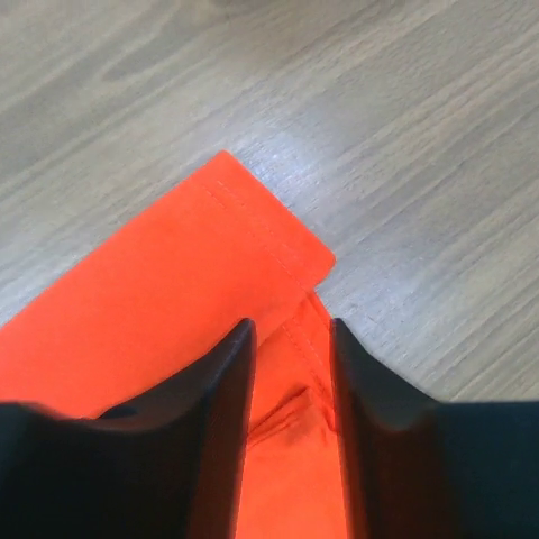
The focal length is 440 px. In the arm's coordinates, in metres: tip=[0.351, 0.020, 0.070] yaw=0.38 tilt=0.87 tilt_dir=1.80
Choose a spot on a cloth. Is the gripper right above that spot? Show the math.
Cloth: at (217, 255)
Going straight down, the gripper lands at: (274, 312)
Gap right in the image: about -0.026 m
Gap up in the image: about 0.027 m
Image right, in the arm's axes = (cos(yaw), sin(yaw)) = (cos(0.38), sin(0.38)) = (0.929, 0.371)
Image up, in the arm's axes = (-sin(yaw), cos(yaw)) = (-0.371, 0.929)
Move = gap right * image right + gap up * image up = -0.026 * (0.929, 0.371) + 0.027 * (-0.371, 0.929) = (-0.034, 0.015) m
New position = tip + move = (0.351, 0.020) + (-0.034, 0.015) = (0.317, 0.035) m
Distance to move = sqrt((-0.034)^2 + 0.015^2) = 0.037 m
Lined up (within 0.02 m)? 0.037 >= 0.02, so no
